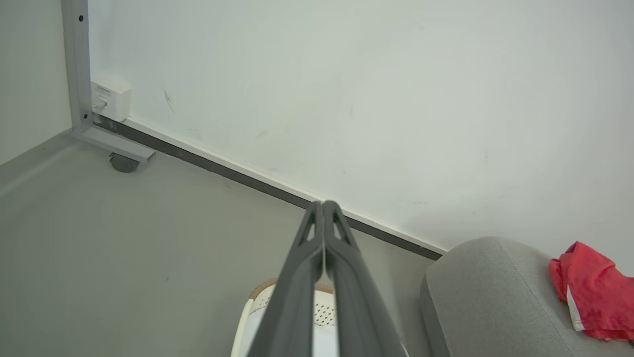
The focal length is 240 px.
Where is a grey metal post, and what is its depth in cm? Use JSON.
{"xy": [75, 64], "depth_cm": 46.9}
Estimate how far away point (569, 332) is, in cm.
39.9
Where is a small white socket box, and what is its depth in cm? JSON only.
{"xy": [110, 99], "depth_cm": 60.9}
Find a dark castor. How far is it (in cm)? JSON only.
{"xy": [123, 162], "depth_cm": 60.4}
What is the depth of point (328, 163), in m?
0.74
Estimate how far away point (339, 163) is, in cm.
74.3
